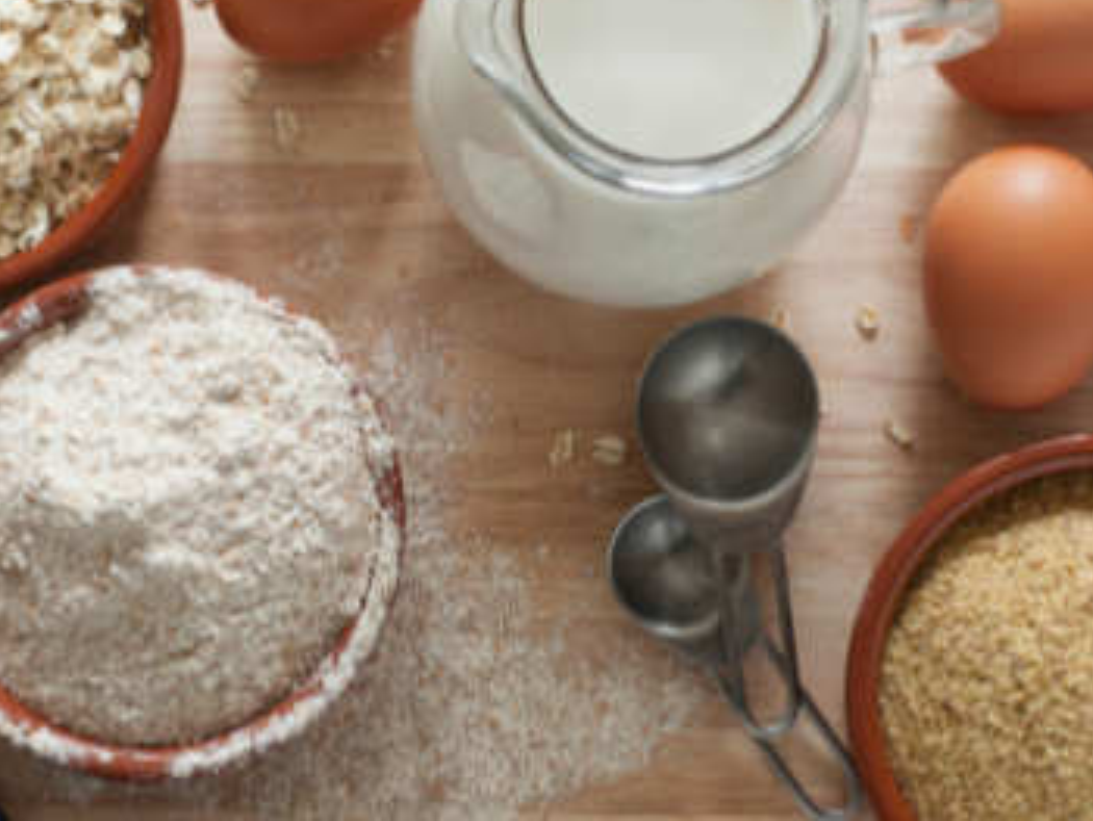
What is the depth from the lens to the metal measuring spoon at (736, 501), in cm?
68.5
